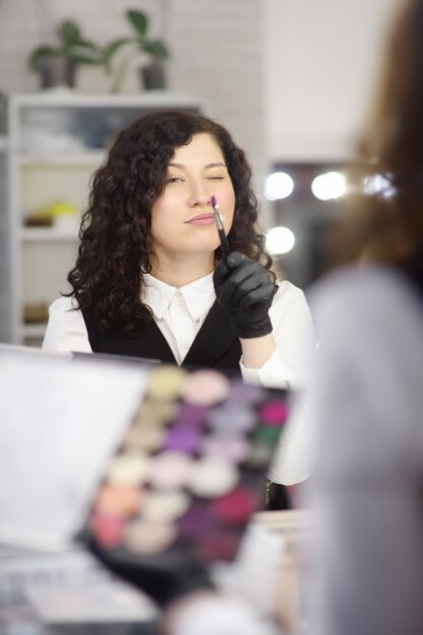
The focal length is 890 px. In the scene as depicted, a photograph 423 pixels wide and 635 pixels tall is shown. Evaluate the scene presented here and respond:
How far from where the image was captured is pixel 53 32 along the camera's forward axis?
3756 mm

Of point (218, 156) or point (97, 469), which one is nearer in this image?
point (97, 469)

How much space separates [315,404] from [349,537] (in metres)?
0.08

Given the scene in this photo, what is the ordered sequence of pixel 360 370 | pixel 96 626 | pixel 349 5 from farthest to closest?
pixel 349 5 > pixel 96 626 > pixel 360 370

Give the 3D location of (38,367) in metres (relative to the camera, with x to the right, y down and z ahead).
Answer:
(-0.15, 0.04, 0.79)

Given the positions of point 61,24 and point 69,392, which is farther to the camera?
point 61,24

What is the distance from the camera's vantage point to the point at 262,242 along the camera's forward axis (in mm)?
1608

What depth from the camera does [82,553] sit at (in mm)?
696

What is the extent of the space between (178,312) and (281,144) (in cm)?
316

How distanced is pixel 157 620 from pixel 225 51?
3.52 metres

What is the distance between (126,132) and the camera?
60.6 inches

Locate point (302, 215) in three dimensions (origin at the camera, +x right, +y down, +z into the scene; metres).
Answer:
(0.50, -0.56, 4.91)

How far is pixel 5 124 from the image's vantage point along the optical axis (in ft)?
11.6

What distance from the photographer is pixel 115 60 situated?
3.80 meters

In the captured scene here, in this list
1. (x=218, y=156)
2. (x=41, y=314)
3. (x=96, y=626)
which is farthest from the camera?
(x=41, y=314)

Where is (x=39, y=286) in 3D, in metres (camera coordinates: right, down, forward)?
(-0.68, -0.12, 3.53)

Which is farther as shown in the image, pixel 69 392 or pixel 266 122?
pixel 266 122

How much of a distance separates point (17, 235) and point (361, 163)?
293cm

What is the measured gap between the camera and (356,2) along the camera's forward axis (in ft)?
13.4

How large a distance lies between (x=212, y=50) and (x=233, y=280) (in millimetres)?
2896

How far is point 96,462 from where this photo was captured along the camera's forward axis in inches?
27.9

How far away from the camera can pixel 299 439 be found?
942 millimetres

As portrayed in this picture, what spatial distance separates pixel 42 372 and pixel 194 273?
70cm
